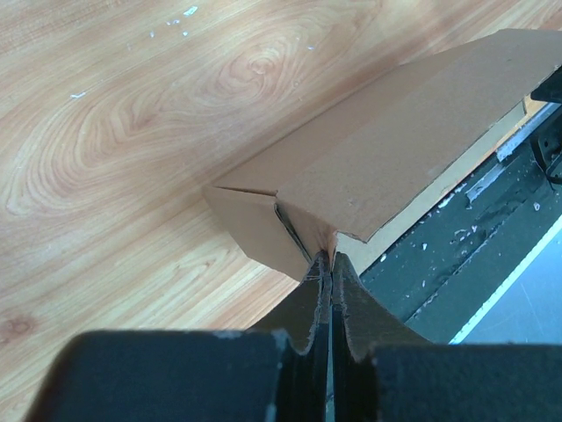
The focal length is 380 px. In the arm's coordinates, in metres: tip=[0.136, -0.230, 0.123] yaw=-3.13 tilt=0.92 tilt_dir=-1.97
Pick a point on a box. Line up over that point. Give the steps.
Box: at (337, 188)
Going straight down, the gripper lands at: (304, 249)
Error right in the picture ≈ 0.004 m
Error up in the picture ≈ 0.027 m
Picture right, in the arm's axes = (cos(yaw), sin(yaw)) = (cos(-3.13), sin(-3.13)) = (-1.000, -0.012)
Picture up, in the arm's axes = (-sin(yaw), cos(yaw)) = (0.012, -1.000)
Move = error right * picture right + error up * picture up = 0.004 * (-1.000, -0.012) + 0.027 * (0.012, -1.000) = (-0.004, -0.027) m
Goal = tip + move = (0.136, -0.230) + (-0.004, -0.027) = (0.132, -0.257) m
Length of the move = sqrt((-0.004)^2 + (-0.027)^2) = 0.027 m
Lined up before the move (within 0.02 m)? 0.027 >= 0.02, so no
